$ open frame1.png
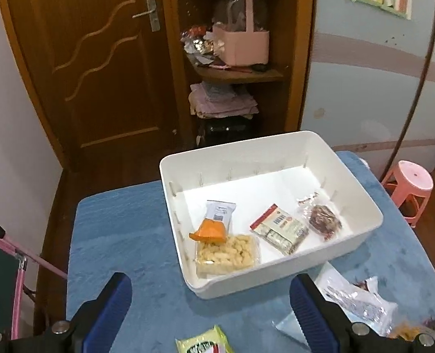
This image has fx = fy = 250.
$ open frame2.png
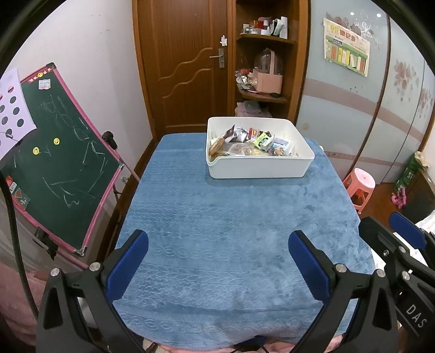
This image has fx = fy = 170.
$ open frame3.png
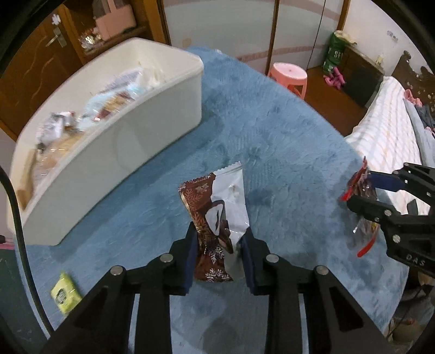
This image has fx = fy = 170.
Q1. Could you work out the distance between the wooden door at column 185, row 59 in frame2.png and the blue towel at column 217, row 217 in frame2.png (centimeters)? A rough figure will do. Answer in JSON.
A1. {"answer_cm": 146}

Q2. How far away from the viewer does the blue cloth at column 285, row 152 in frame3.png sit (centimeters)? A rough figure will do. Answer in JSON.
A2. {"answer_cm": 17}

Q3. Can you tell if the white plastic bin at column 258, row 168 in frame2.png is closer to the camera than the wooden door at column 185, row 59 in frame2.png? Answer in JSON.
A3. {"answer": true}

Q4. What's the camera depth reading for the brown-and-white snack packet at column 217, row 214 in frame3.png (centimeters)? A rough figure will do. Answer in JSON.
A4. {"answer_cm": 9}

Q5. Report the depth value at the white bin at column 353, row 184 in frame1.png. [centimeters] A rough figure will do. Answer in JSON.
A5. {"answer_cm": 39}

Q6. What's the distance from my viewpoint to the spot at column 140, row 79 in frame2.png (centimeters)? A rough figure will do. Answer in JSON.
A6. {"answer_cm": 126}

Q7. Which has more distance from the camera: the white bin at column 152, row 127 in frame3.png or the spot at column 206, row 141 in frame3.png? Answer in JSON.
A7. {"answer": "spot at column 206, row 141 in frame3.png"}

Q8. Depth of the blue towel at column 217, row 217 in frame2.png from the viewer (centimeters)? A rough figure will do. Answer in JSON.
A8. {"answer_cm": 39}

